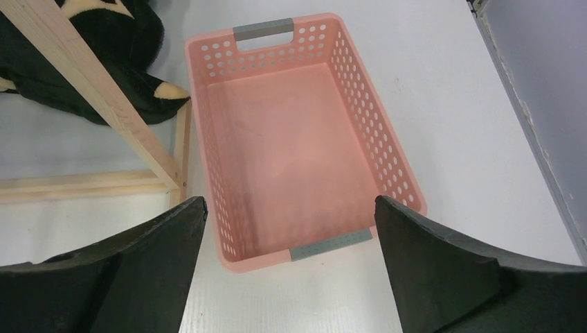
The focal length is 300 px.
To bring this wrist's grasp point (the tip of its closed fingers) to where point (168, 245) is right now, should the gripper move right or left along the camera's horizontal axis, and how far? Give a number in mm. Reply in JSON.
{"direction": "left", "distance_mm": 42}

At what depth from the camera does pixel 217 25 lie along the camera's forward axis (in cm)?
49.8

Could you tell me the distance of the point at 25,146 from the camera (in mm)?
399

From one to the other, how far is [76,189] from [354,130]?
36.0 cm

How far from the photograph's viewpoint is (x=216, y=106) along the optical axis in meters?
0.430

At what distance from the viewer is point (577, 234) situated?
0.404 m

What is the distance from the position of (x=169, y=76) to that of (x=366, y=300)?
1.346 ft

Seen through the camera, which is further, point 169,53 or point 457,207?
point 169,53

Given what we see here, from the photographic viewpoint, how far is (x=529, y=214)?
38.5 centimetres

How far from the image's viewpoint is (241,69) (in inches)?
17.14

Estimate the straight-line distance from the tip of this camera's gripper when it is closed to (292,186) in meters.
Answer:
0.238

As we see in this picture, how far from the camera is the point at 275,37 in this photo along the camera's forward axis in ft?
1.385

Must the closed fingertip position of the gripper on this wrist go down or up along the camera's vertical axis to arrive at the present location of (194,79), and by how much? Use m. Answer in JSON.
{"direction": "up", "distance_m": 0.122}

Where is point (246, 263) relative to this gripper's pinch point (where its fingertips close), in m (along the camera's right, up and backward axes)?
(-0.039, -0.070, -0.120)

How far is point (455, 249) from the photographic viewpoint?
8.0cm

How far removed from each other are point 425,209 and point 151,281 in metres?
0.272

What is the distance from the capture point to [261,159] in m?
0.400

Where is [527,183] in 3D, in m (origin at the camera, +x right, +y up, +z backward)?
(0.318, -0.022, -0.402)

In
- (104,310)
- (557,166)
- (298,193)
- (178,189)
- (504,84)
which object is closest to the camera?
(104,310)

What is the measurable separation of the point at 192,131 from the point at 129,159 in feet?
0.294

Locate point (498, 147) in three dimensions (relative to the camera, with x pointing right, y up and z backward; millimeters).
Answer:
(293, 29, -423)

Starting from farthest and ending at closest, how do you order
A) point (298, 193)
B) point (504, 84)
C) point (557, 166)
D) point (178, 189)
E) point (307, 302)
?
point (504, 84) → point (557, 166) → point (298, 193) → point (178, 189) → point (307, 302)

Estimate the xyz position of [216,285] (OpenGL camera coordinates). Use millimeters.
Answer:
(-86, -133, -338)

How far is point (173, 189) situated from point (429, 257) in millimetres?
323

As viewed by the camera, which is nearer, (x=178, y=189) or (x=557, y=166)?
(x=178, y=189)

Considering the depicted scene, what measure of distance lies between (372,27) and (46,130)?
0.521m

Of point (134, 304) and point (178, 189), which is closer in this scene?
point (134, 304)
